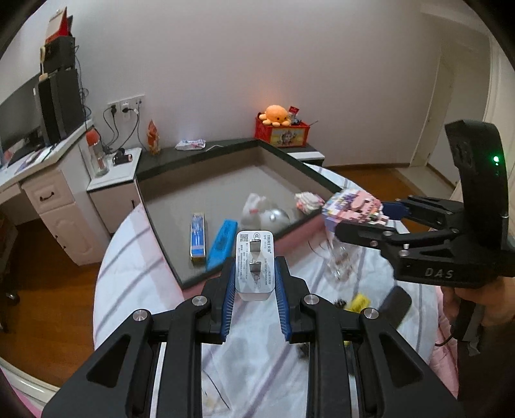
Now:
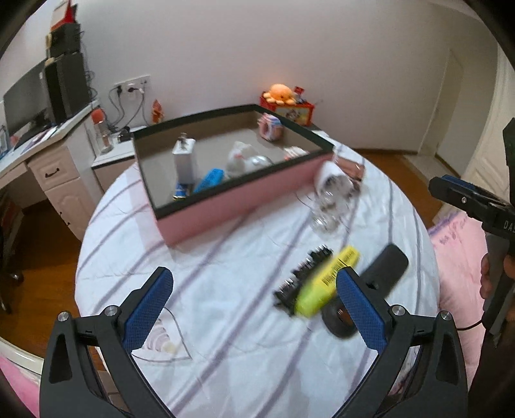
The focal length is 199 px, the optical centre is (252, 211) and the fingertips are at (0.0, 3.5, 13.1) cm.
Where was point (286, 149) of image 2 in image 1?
[297, 195]
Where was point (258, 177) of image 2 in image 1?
[277, 239]
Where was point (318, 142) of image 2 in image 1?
[326, 184]
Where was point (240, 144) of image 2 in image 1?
[254, 197]
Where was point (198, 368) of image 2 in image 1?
[237, 415]
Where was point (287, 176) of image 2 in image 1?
[302, 230]
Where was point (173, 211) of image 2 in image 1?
[197, 282]
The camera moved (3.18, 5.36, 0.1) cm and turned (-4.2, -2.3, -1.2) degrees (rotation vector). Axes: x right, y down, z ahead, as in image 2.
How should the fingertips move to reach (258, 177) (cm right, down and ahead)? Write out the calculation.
Same point in image 1: (277, 239)
Lens distortion: small
Corrected for the turn = (277, 239) rotated by (4.2, 2.3, 1.2) degrees = (284, 225)
Shift in y = 225 - 177 = 48 px
Pixels from centre = 225 - 211 = 14 px
Depth = (focal length * move down - pixels from centre * move ahead) / shift = (199 * 5.36 - 14 * 0.1) / 48 = (1066.64 - 1.4) / 48 = 1065.24 / 48 = 22.2 cm
Right of the camera = (x - centre x) * depth / focal length = (258 - 252) * 22.2 / 199 = 0.7 cm
Down from the camera = (y - centre y) * depth / focal length = (177 - 211) * 22.2 / 199 = -3.8 cm
Offset = (right, down, depth) - fingertips = (0.7, -3.8, 22.2) - (0.0, 3.5, 13.1) = (0.7, -7.3, 9.1) cm
Is that point where the fingertips would close? no
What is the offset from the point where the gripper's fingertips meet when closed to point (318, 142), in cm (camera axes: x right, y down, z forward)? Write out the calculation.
Same point in image 1: (326, 184)
Lens distortion: too large to triangulate
Estimated depth ≈ 30.6 cm
Right of the camera ≈ 11.1 cm
Down from the camera ≈ -11.5 cm
Offset = (right, down, depth) - fingertips = (11.1, -11.5, 30.6) - (0.0, 3.5, 13.1) = (11.1, -15.0, 17.5) cm
Is that point where the fingertips would close? no
